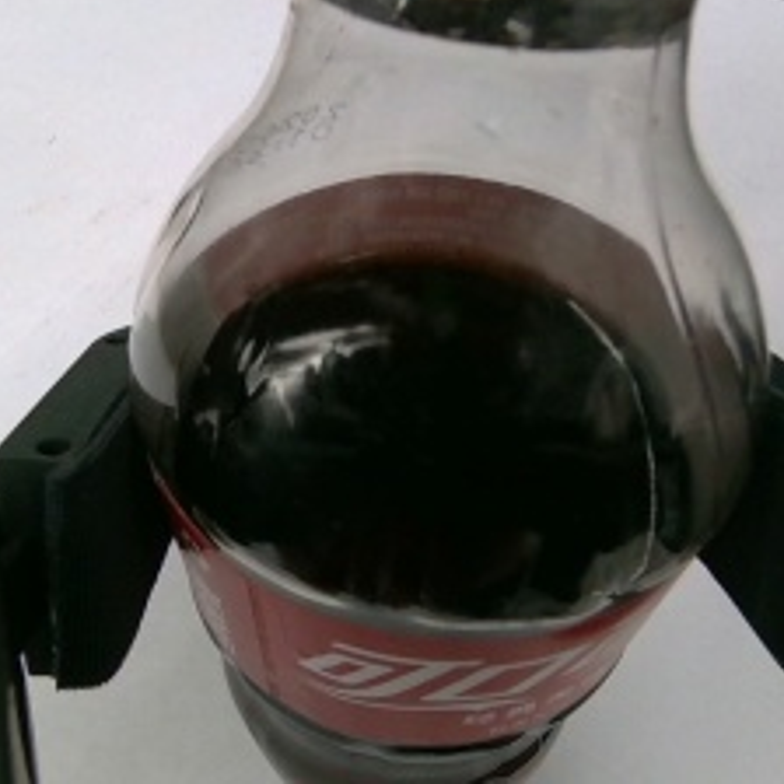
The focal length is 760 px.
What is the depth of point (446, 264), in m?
0.07
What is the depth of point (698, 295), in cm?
7.1
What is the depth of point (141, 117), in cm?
32.3
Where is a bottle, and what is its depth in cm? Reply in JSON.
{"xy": [449, 344], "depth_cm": 6.6}
